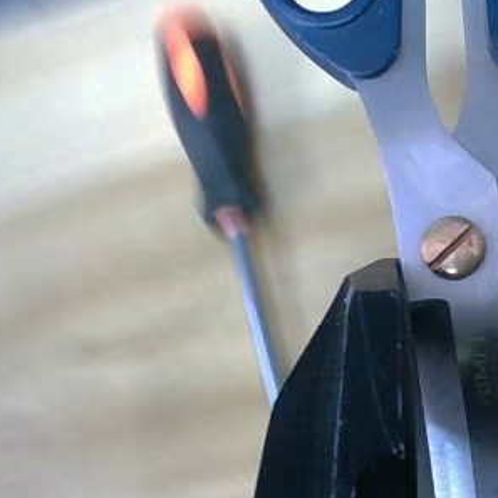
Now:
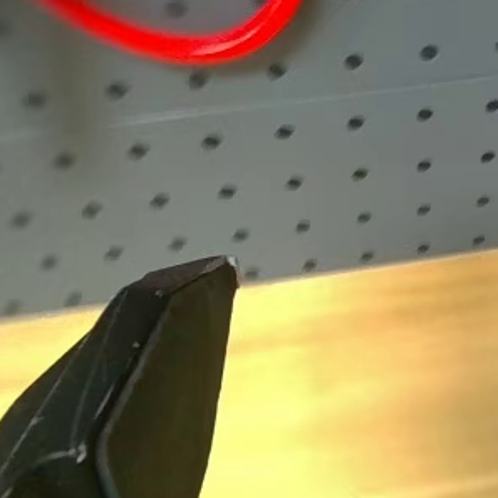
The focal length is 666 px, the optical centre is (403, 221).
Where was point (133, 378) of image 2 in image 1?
on the gripper
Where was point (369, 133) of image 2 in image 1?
out of view
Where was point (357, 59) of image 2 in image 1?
out of view
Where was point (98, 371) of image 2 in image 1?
on the gripper
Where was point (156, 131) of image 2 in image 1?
out of view
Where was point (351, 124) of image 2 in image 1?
out of view
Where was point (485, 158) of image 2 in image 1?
out of view
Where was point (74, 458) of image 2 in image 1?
on the gripper
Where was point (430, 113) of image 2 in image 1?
out of view
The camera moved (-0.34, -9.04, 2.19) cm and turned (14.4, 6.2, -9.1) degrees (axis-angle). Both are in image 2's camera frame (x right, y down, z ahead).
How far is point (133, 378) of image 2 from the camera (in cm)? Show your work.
In image 1: it moves with the camera, so can't triangulate
Estimated depth ≈ 6.8 cm
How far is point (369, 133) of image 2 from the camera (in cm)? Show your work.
In image 1: out of view, so can't triangulate
Estimated depth ≈ 23.2 cm
